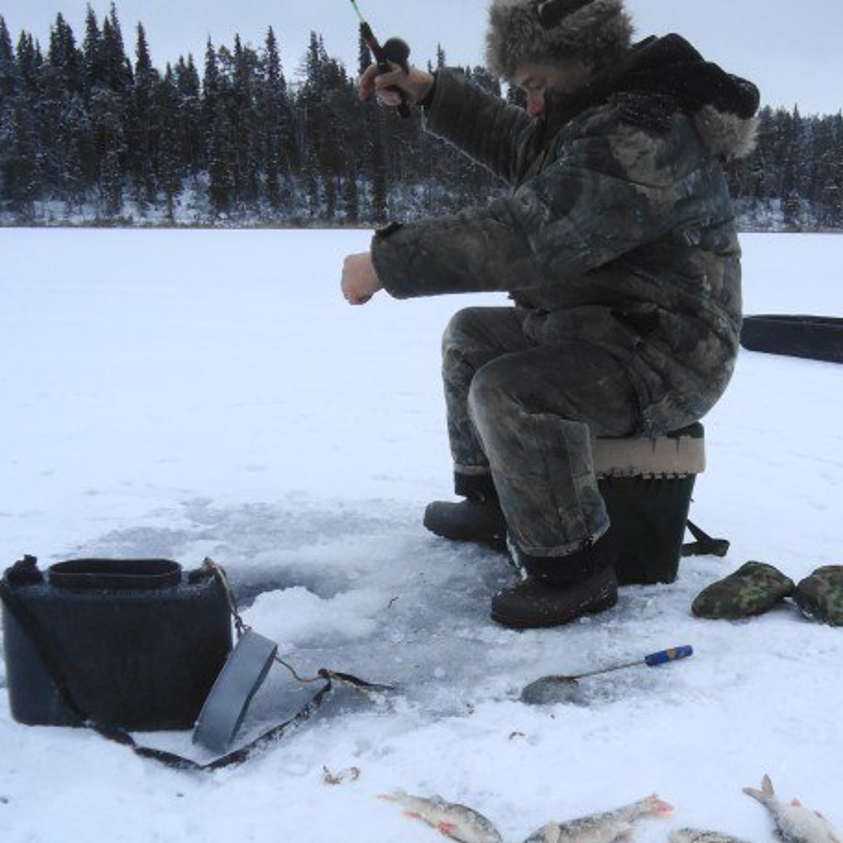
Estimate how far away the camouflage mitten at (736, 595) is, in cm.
320.1
